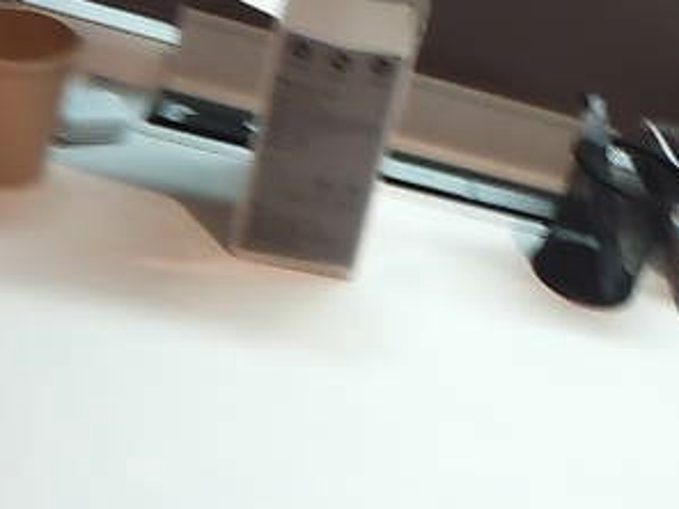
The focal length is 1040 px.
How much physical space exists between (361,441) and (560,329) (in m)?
0.20

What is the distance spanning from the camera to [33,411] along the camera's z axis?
540 millimetres

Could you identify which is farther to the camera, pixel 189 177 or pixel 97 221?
pixel 189 177

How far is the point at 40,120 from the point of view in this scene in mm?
664

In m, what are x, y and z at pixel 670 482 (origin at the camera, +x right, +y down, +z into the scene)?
(0.195, 0.136, 0.596)

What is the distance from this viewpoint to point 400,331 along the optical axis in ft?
2.15

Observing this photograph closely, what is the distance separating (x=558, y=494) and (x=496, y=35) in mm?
433

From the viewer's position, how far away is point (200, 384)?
1.901ft

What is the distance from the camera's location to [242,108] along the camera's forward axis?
844 mm

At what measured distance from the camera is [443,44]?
2.868 feet

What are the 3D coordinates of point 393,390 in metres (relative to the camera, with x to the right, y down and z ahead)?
(0.031, 0.079, 0.608)

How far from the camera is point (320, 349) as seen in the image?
24.59 inches

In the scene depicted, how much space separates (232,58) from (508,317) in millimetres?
326

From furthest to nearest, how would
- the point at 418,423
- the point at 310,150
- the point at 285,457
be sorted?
the point at 310,150 > the point at 418,423 > the point at 285,457

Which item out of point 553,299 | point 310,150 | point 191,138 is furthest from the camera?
point 191,138

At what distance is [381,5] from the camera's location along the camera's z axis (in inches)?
22.76

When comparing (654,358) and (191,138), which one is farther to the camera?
(191,138)

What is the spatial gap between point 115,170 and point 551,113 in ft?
1.18

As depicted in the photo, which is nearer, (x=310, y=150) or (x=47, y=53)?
(x=310, y=150)

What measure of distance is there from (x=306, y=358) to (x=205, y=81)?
0.33 metres

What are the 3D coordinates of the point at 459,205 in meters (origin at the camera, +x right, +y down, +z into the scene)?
(0.093, -0.038, 0.806)

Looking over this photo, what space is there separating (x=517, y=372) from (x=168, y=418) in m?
0.22

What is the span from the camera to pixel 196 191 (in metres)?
0.73
